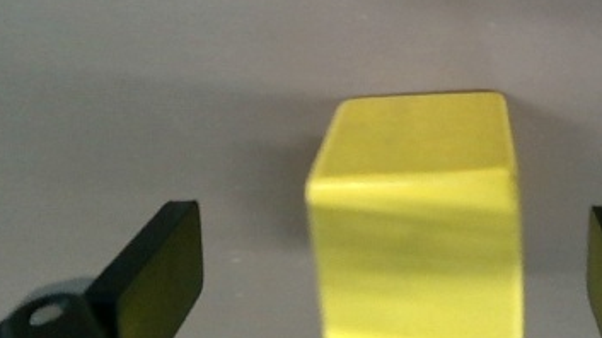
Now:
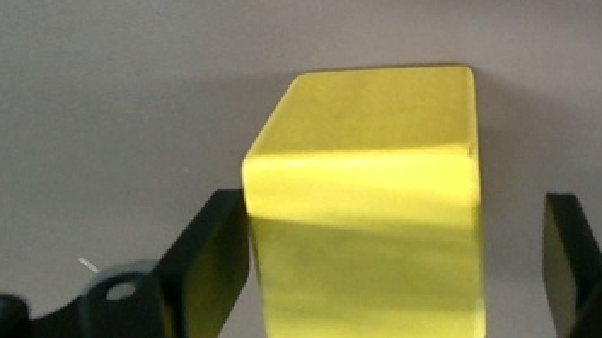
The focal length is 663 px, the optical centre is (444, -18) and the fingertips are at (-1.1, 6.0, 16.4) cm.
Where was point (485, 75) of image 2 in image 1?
[516, 99]
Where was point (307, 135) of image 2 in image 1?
[363, 159]
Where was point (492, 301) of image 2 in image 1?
[529, 305]
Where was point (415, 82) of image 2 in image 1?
[454, 109]
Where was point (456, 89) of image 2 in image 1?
[492, 115]
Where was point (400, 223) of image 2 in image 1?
[447, 238]
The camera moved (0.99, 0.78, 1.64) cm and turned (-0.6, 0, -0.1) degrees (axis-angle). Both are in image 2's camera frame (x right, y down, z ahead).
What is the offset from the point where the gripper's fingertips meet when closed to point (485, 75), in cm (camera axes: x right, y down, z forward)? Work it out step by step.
Match in image 1: (516, 99)
Lens distortion: small
Corrected for the turn = (516, 99) rotated by (0.6, 0, 0.1) degrees = (516, 92)
Parallax in x = 516 - 485 = 31 px
Pixels from centre = 516 - 444 = 72 px
Depth = (focal length × move right - pixels from centre × move ahead) / parallax = (663 × 0.99 - 72 × 1.64) / 31 = (656.37 - 118.08) / 31 = 538.29 / 31 = 17.4 cm
Right of the camera = (x - centre x) × depth / focal length = (485 - 444) × 17.4 / 663 = 1.1 cm
Down from the camera = (y - centre y) × depth / focal length = (75 - (-18)) × 17.4 / 663 = 2.4 cm
Offset = (right, down, depth) - fingertips = (1.1, 2.4, 17.4) - (-1.1, 6.0, 16.4) = (2.2, -3.6, 1.0) cm
Is that point where the fingertips would close? no
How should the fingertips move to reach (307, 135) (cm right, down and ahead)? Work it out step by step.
Match in image 1: (363, 159)
Lens distortion: small
Corrected for the turn = (363, 159) rotated by (0.6, 0, 0.1) degrees = (363, 151)
Parallax in x = 363 - 307 = 56 px
Pixels from centre = 363 - 444 = -81 px
Depth = (focal length × move right - pixels from centre × move ahead) / parallax = (663 × 0.99 - (-81) × 1.64) / 56 = (656.37 - (-132.84)) / 56 = 789.21 / 56 = 14.1 cm
Right of the camera = (x - centre x) × depth / focal length = (307 - 444) × 14.1 / 663 = -2.9 cm
Down from the camera = (y - centre y) × depth / focal length = (135 - (-18)) × 14.1 / 663 = 3.3 cm
Offset = (right, down, depth) - fingertips = (-2.9, 3.3, 14.1) - (-1.1, 6.0, 16.4) = (-1.8, -2.7, -2.3) cm
Is that point where the fingertips would close? no
